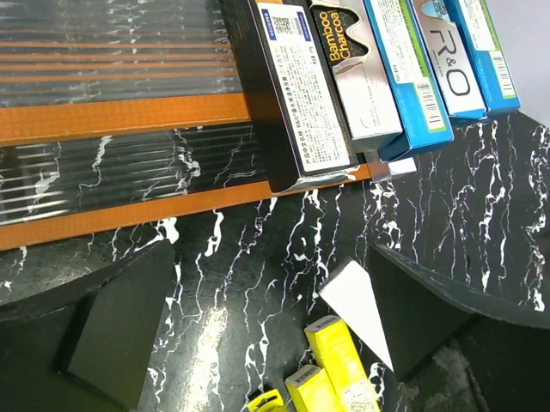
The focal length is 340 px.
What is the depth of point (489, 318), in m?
0.070
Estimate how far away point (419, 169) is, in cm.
51.6
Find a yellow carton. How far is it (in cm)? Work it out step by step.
Position in the image: (329, 336)
Edges: (327, 374), (360, 360)
Apparent span = √((360 - 327)² + (374 - 360)²) = 36 px
Physical span ≈ 4.2 cm
Distance = focal length × physical span / apparent span = 340 × 4.2 / 36 = 39.7 cm
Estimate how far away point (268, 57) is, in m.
0.217
